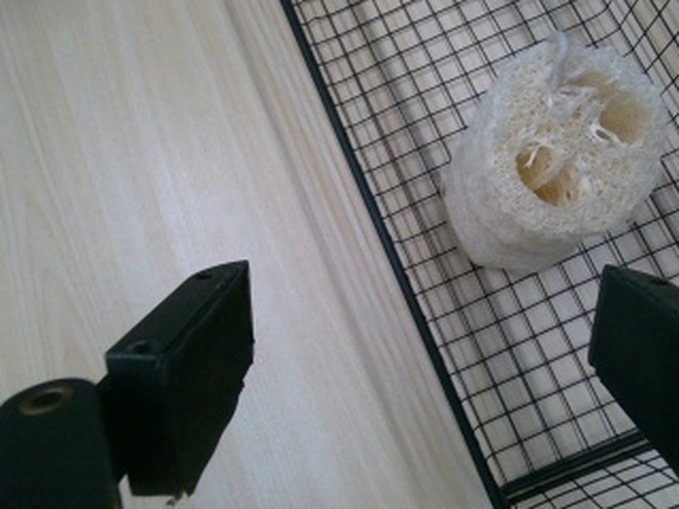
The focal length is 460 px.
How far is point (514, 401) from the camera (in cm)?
20.9
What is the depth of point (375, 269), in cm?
22.5
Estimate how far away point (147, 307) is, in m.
0.234
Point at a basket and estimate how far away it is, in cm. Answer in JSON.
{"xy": [405, 56], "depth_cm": 24.3}
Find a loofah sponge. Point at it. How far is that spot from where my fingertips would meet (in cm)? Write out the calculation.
Where the fingertips would meet: at (412, 280), depth ≈ 11.2 cm
Loofah sponge: at (550, 175), depth ≈ 14.7 cm
Forward = object depth − fingertip depth = 14.7 − 11.2 = 3.5 cm
Right of the fingertips ≈ 4.6 cm
Down from the fingertips ≈ -3.1 cm
Straight-line distance = √(forward² + right² + down²) = √(3.5² + 4.6² + (-3.1)²) = 6.6 cm
